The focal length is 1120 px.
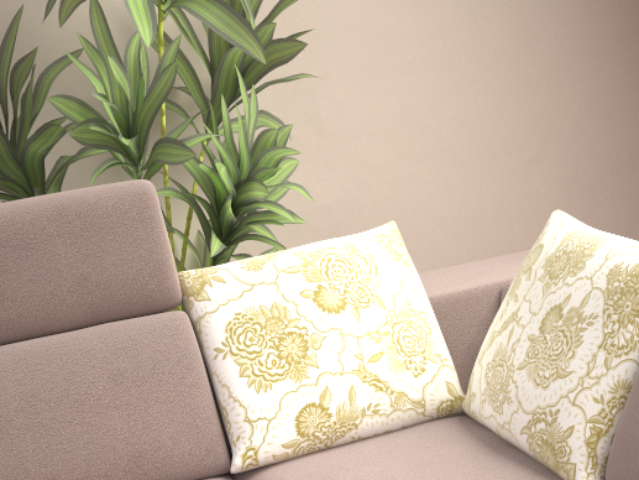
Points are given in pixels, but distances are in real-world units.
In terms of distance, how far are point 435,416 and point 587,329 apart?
46 centimetres

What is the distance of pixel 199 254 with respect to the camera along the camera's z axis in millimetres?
3283

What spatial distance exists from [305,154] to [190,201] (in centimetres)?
68

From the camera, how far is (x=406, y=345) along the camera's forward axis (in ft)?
7.53

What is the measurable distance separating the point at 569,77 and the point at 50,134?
67.9 inches

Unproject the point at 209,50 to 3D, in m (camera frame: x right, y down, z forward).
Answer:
(-0.27, -0.45, 2.92)

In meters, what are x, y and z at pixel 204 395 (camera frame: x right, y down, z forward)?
(-0.23, 0.30, 2.21)

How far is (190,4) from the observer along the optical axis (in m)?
2.53

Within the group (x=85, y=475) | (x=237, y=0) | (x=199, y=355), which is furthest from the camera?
(x=237, y=0)

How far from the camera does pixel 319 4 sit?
131 inches

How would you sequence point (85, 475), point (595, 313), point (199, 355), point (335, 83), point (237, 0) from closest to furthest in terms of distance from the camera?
1. point (595, 313)
2. point (85, 475)
3. point (199, 355)
4. point (237, 0)
5. point (335, 83)

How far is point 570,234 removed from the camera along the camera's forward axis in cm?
217

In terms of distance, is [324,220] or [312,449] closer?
[312,449]

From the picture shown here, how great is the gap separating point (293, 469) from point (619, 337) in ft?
2.21

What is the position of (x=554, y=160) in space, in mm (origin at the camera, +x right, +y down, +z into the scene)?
(734, -239, 3624)

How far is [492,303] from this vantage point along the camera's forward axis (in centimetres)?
256

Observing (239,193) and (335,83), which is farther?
(335,83)

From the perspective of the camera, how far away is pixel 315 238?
3393 millimetres

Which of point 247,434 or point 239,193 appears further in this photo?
point 239,193

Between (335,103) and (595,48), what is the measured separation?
0.86 meters

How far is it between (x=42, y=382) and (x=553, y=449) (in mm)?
970

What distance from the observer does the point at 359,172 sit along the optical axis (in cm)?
341

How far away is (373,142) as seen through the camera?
3.42 metres
